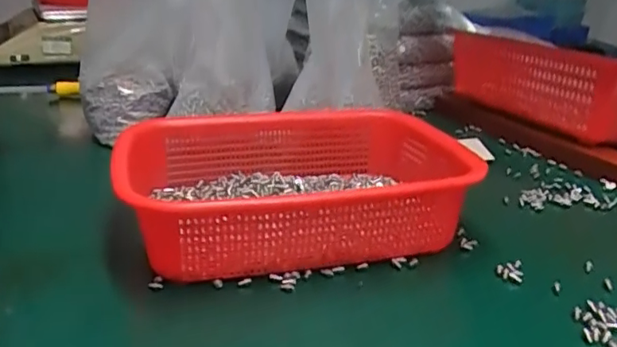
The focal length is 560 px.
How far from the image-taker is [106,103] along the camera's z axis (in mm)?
699

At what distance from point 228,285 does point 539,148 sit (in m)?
0.455

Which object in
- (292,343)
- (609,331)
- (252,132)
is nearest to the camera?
(609,331)

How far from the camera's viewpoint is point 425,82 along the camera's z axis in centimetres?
86.4

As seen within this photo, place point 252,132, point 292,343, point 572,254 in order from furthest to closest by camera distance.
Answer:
point 252,132
point 572,254
point 292,343

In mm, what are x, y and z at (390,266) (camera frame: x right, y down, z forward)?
(64, 72, 439)

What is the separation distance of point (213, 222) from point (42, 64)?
35.21 inches

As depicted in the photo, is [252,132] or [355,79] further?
[355,79]

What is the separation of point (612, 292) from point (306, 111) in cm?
32.1

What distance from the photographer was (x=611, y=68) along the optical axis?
593 millimetres

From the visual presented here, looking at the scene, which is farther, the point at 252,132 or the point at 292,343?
the point at 252,132

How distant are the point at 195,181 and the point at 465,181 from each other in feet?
0.857

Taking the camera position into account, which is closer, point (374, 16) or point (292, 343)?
point (292, 343)

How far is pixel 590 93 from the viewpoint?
618 millimetres

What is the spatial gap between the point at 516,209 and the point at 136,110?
1.486ft

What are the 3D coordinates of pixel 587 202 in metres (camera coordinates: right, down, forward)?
(0.276, 0.029, 0.557)

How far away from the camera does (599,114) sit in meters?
0.616

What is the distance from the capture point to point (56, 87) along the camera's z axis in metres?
0.958

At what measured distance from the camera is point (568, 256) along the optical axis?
45.6 centimetres

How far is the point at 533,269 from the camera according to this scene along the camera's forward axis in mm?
435

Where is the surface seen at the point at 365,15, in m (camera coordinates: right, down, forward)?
(0.064, -0.178, 0.635)

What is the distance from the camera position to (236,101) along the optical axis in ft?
2.079

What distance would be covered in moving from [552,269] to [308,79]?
33.6cm
